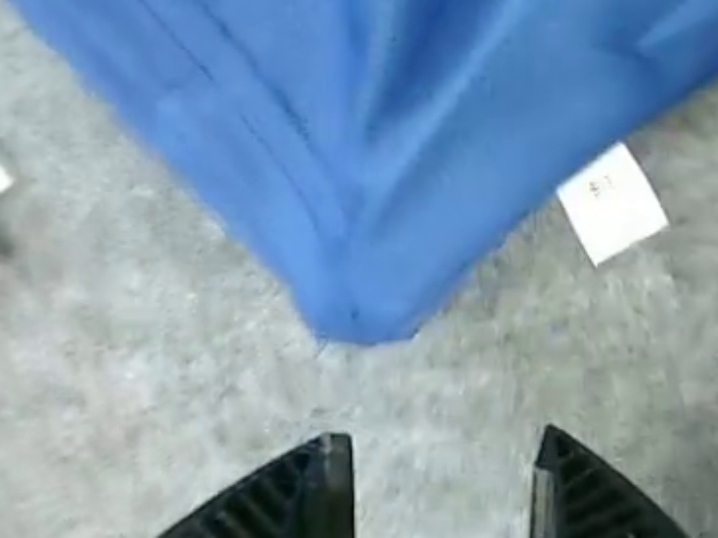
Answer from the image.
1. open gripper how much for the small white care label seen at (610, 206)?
Close to 1.7 cm.
